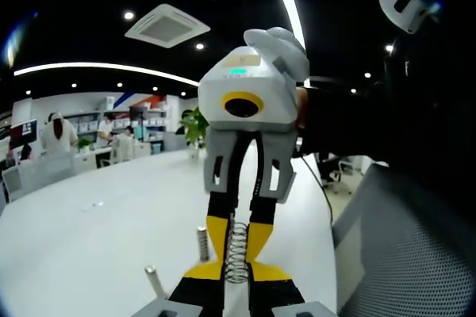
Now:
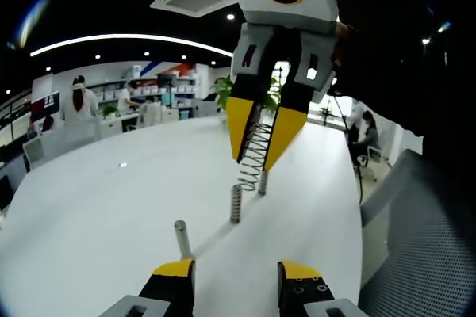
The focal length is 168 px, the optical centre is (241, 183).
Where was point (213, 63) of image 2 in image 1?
[183, 93]
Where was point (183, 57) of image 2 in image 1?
[154, 89]
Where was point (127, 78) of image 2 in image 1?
[100, 109]
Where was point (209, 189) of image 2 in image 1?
[179, 228]
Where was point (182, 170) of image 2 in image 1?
[154, 210]
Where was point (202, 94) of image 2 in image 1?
[173, 127]
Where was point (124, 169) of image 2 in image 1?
[101, 209]
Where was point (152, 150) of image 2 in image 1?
[125, 188]
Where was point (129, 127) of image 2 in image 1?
[103, 161]
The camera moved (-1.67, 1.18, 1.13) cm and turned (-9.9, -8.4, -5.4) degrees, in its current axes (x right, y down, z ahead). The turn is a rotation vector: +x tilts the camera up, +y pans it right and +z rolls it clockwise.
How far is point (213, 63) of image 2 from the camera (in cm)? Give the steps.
Same point in image 1: (183, 93)
Lens distortion: too large to triangulate
Estimated depth ≈ 508.1 cm
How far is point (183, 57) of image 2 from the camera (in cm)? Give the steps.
Same point in image 1: (154, 89)
Lens distortion: too large to triangulate
Estimated depth ≈ 408.7 cm
